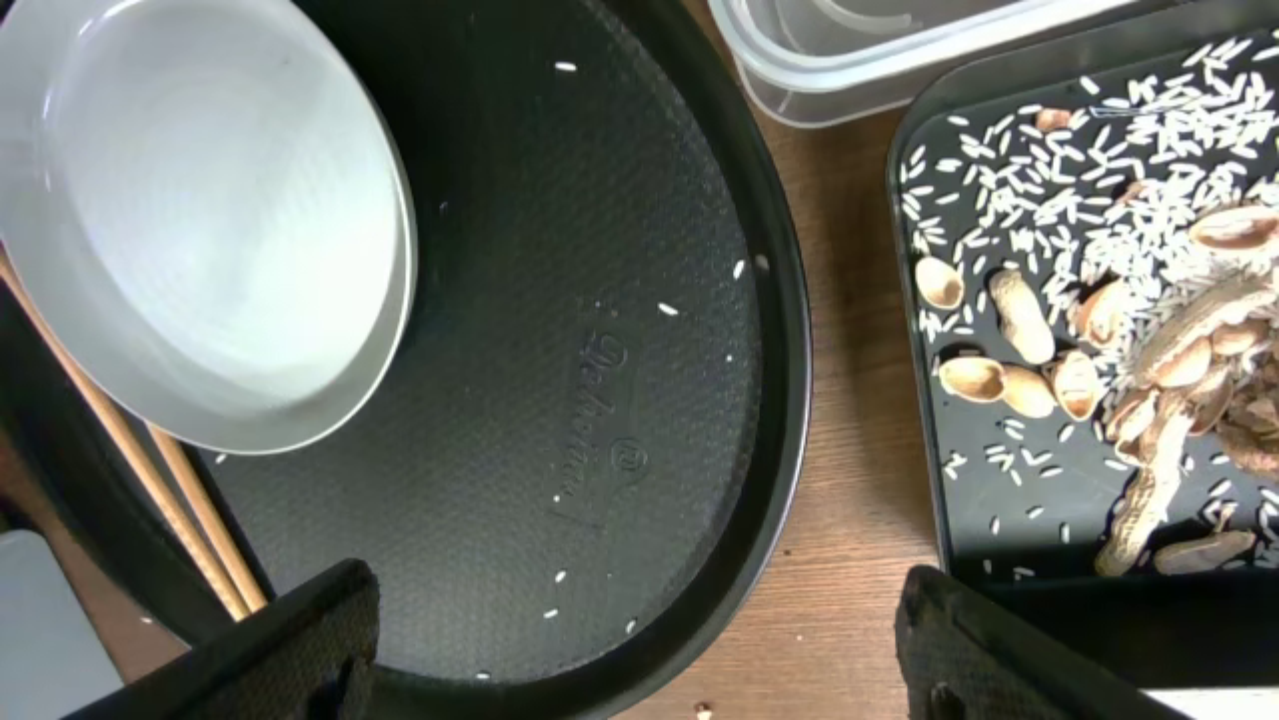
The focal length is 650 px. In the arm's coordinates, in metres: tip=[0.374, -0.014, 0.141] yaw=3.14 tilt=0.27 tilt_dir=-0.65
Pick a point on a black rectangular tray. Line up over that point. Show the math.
Black rectangular tray: pixel (1156, 627)
Spot straight below the gripper: (723, 352)
Gap right in the image: about 0.143 m
Gap up in the image: about -0.079 m
Image right, in the arm's axes = (cos(yaw), sin(yaw)) = (cos(3.14), sin(3.14)) = (-1.000, 0.002)
Image up, in the arm's axes = (-sin(yaw), cos(yaw)) = (-0.002, -1.000)
Move = gap right * image right + gap up * image up = 0.143 * (-1.000, 0.002) + (-0.079) * (-0.002, -1.000) = (-0.143, 0.079) m
New position = tip + move = (0.374, -0.014) + (-0.143, 0.079) = (0.231, 0.065) m
Length of the move = sqrt((-0.143)^2 + 0.079^2) = 0.163 m
Lined up already (within 0.02 m)? 0.163 >= 0.02, so no
